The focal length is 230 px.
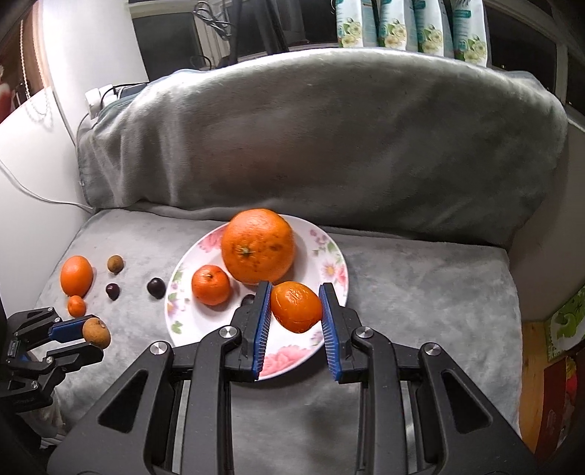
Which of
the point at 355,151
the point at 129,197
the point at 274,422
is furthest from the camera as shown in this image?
the point at 129,197

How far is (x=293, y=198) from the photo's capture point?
0.877 ft

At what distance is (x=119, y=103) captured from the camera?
24.2 cm

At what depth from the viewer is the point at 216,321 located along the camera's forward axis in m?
0.208

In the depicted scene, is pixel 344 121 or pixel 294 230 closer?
pixel 344 121

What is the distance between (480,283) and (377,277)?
0.118 metres

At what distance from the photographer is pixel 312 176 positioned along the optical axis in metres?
0.233

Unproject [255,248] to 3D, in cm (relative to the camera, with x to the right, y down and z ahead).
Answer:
(-3.2, 1.0, 19.4)

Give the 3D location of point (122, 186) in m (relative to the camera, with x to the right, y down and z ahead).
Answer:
(-0.314, -0.091, 0.330)

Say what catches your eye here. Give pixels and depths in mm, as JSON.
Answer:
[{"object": "floral plate", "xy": [330, 256], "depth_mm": 211}, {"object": "small mandarin", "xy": [296, 306], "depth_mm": 105}]

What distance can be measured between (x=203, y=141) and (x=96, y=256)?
0.329 m

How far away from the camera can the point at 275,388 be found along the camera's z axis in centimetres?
15.9

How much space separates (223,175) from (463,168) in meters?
0.261

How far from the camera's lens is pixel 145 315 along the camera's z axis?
0.225 metres

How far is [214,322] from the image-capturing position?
0.206 m

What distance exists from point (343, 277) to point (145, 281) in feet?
0.840

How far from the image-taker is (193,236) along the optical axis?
0.995 ft

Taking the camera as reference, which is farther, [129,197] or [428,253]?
[129,197]
